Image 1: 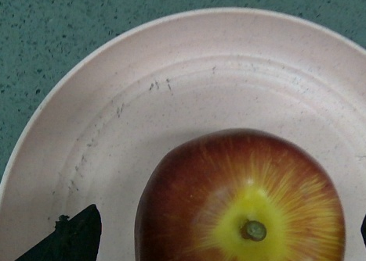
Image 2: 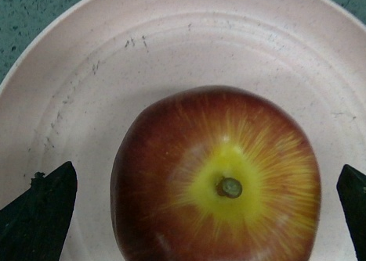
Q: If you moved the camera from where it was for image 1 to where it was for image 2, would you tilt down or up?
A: down
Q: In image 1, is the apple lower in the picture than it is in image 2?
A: yes
